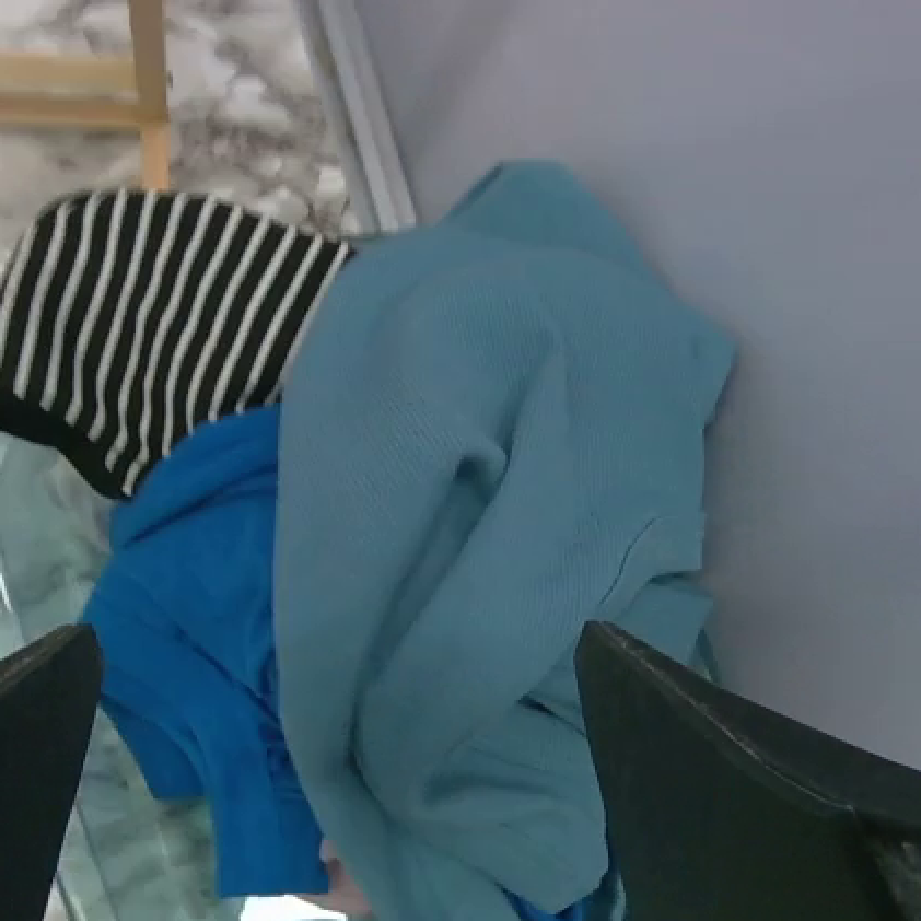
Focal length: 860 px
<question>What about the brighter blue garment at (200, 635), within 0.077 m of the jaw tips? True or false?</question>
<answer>False</answer>
